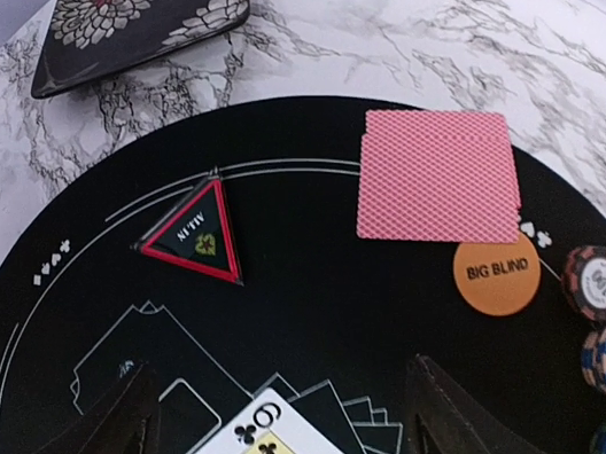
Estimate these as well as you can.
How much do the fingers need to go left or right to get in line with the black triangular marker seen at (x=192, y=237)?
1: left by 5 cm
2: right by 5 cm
1: left by 5 cm
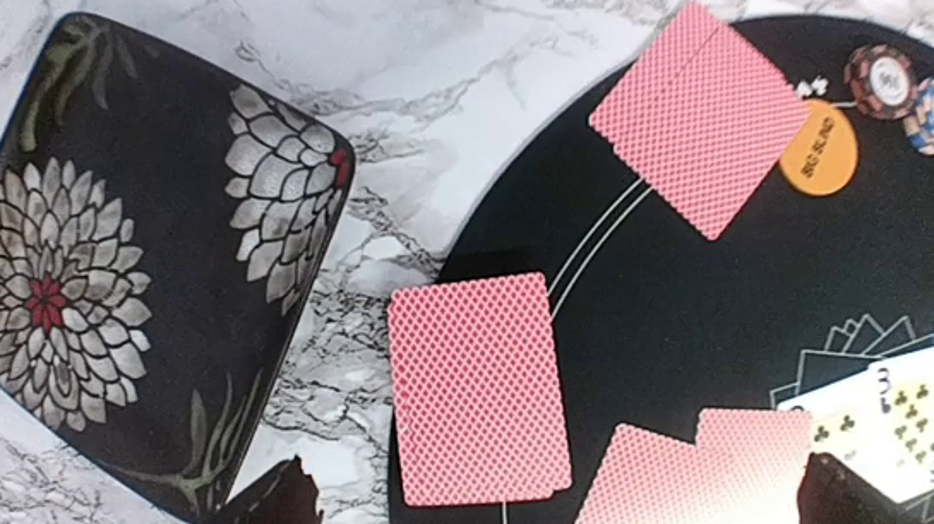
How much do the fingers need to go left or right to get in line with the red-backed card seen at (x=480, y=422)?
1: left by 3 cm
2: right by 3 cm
1: left by 3 cm
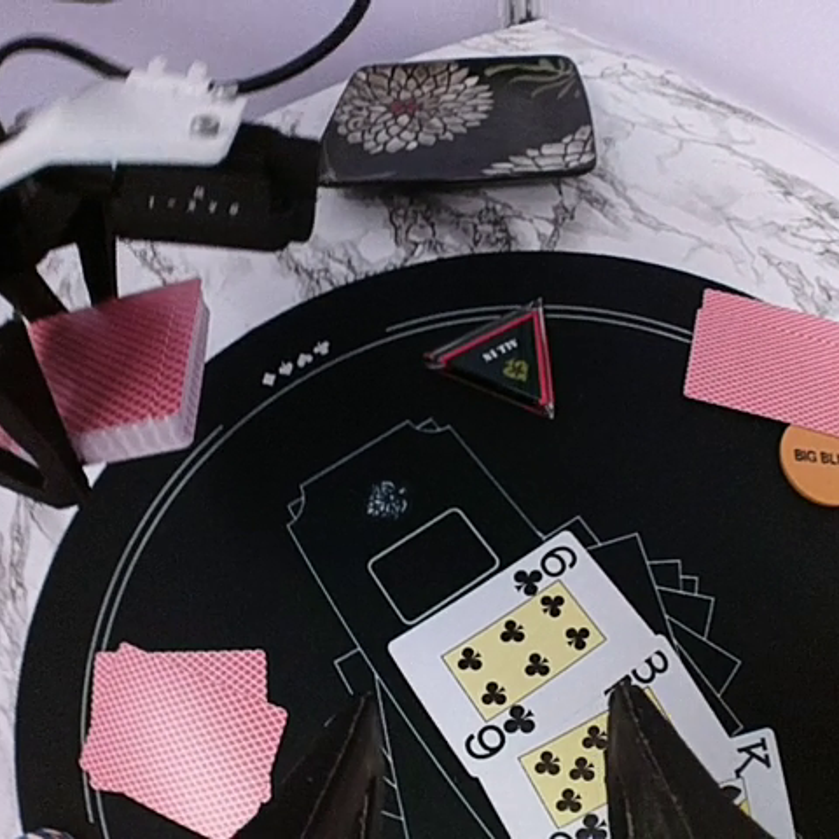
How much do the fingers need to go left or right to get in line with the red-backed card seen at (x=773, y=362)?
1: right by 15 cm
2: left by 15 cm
1: right by 15 cm
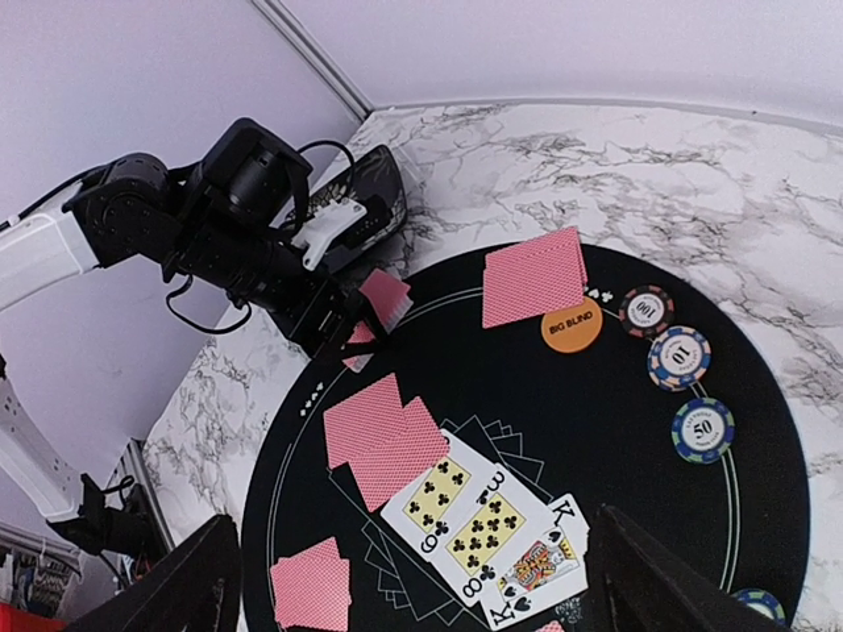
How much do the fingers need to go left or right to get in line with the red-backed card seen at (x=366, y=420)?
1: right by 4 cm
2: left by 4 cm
2: left by 4 cm
